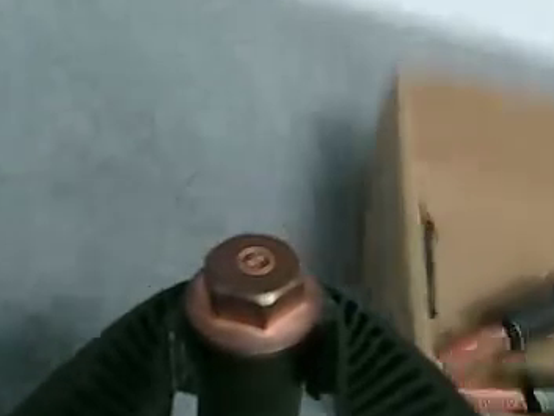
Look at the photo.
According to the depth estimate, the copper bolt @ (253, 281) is 11.1cm from the camera.
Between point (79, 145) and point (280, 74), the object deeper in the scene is point (280, 74).
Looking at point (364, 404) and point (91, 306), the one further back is point (91, 306).
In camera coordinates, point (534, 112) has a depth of 29.7cm.
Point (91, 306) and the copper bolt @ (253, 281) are 15.3cm apart.
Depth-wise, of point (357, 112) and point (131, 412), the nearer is point (131, 412).
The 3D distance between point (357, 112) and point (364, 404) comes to 29.6cm.
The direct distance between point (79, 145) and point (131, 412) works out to 23.8cm.
